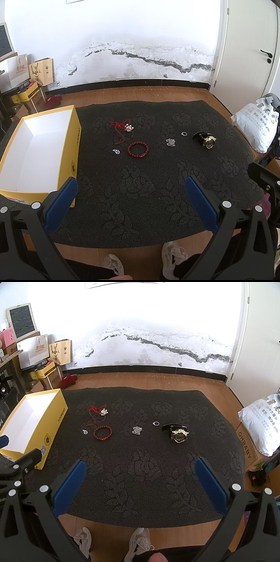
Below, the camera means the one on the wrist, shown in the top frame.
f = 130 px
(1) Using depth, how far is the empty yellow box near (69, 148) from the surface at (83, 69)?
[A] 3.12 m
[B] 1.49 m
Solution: B
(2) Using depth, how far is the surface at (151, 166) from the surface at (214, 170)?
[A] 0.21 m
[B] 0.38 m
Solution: A
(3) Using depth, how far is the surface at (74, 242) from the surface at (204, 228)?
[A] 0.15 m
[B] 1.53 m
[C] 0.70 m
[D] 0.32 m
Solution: D
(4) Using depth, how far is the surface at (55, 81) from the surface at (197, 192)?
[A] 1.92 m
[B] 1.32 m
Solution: A
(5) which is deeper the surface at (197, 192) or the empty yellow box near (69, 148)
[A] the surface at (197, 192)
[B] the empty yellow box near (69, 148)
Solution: B
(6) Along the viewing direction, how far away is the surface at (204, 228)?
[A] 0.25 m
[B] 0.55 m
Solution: A
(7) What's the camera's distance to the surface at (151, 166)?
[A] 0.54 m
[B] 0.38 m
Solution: B
